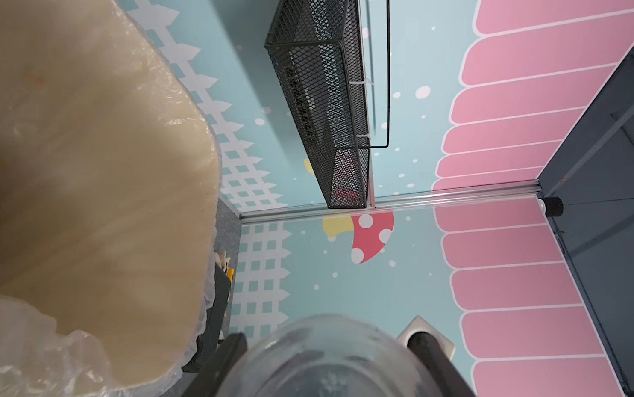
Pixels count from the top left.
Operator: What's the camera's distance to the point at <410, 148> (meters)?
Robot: 0.732
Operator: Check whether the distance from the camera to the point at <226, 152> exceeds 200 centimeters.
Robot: No.
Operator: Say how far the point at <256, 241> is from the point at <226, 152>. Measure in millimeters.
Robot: 352
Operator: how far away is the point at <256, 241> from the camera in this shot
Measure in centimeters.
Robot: 97.8
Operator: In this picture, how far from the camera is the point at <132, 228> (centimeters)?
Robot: 27.4
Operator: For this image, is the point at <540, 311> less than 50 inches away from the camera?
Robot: Yes.
